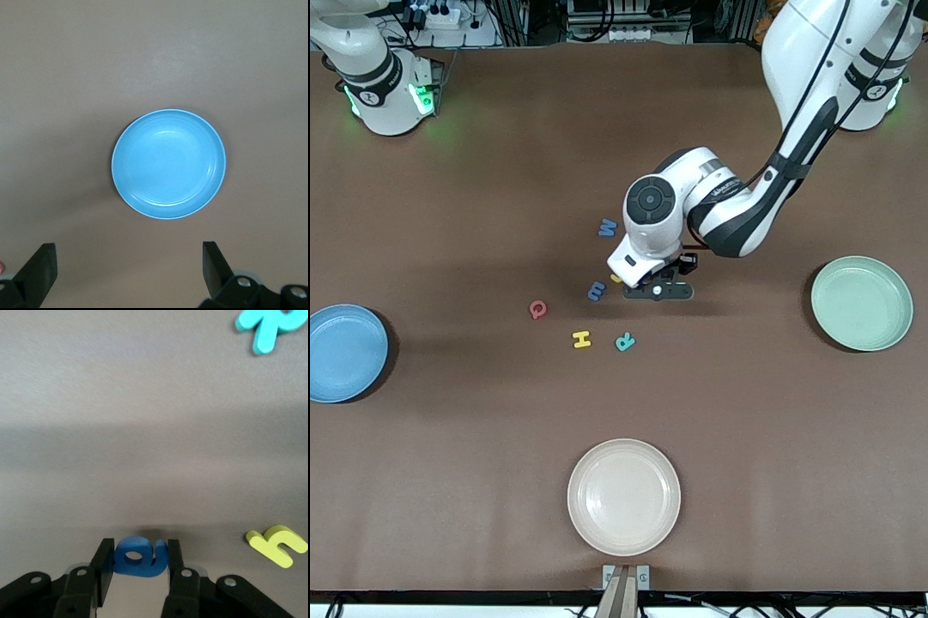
Question: Teleop check — nudging the hand 20 cm forward, would it still be short of the blue plate at 169,164? Reply YES or NO.
Answer: YES.

Question: Does reaching the blue plate at 169,164 mean moving the hand left or right?
Answer: Right.

Question: In the wrist cam view, is the blue plate at 169,164 up or down from where the gripper points, and by how much?
Answer: Up: 1.1 cm.

